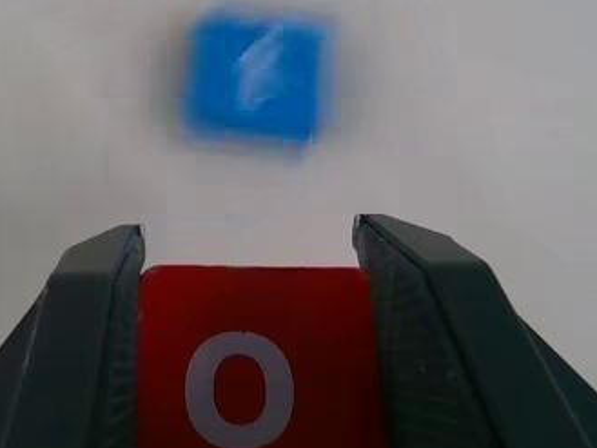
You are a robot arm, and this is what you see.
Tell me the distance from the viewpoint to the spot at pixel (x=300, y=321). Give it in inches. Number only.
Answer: 3.6
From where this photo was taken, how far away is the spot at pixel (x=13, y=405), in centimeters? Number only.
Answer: 6.1
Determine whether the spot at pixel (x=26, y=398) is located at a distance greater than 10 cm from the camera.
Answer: no
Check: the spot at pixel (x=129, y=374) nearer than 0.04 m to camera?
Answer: no
